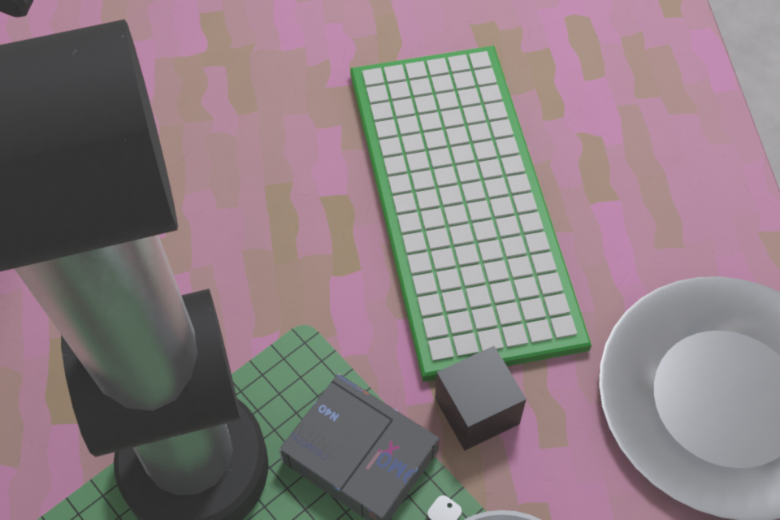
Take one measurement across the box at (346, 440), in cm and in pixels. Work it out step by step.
Physical size ≈ 9.1 cm
Edge pixels: (306, 413), (413, 485)
Apparent size = sqrt((413 - 306)^2 + (485 - 413)^2) = 129 px
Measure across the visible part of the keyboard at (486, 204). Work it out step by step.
Physical size ≈ 13.0 cm
Edge pixels: (387, 228), (541, 192)
Apparent size = sqrt((541 - 387)^2 + (228 - 192)^2) = 158 px
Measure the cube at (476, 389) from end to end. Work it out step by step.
Physical size ≈ 6.2 cm
Edge pixels: (462, 360), (497, 434)
Apparent size = sqrt((497 - 462)^2 + (434 - 360)^2) = 82 px
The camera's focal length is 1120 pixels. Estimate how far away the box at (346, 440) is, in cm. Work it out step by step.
Depth = focal length * physical size / apparent size = 1120 * 9.1 / 129 = 79.0 cm
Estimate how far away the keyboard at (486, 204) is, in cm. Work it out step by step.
Depth = focal length * physical size / apparent size = 1120 * 13.0 / 158 = 92.2 cm
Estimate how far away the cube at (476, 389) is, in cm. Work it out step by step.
Depth = focal length * physical size / apparent size = 1120 * 6.2 / 82 = 84.7 cm
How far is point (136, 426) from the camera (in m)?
0.631
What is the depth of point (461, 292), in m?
0.861
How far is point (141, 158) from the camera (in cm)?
38.1
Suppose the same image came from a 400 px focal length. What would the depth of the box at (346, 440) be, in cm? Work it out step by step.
Depth = focal length * physical size / apparent size = 400 * 9.1 / 129 = 28.2 cm
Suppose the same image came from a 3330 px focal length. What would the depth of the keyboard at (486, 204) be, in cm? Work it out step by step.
Depth = focal length * physical size / apparent size = 3330 * 13.0 / 158 = 274.0 cm
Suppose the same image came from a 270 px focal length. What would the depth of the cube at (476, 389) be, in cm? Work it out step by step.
Depth = focal length * physical size / apparent size = 270 * 6.2 / 82 = 20.4 cm
